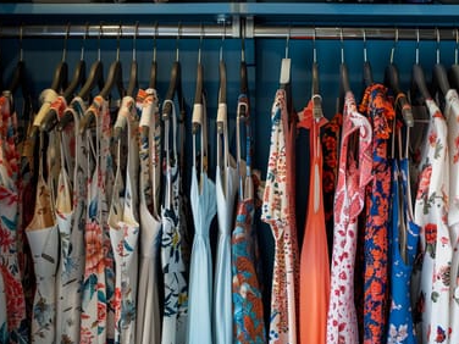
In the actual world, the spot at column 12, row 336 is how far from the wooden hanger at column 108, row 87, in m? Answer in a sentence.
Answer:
Measured point to point, the spot at column 12, row 336 and the wooden hanger at column 108, row 87 are 0.6 metres apart.
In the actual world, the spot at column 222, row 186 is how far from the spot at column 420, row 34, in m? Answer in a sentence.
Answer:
Measured point to point, the spot at column 222, row 186 and the spot at column 420, row 34 are 0.6 metres apart.
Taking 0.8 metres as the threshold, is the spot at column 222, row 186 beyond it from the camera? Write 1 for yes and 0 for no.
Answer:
1
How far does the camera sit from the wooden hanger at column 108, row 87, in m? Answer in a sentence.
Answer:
The distance from the camera to the wooden hanger at column 108, row 87 is 2.0 metres.
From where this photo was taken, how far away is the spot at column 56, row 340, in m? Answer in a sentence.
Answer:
From the lens, the spot at column 56, row 340 is about 2.0 metres away.
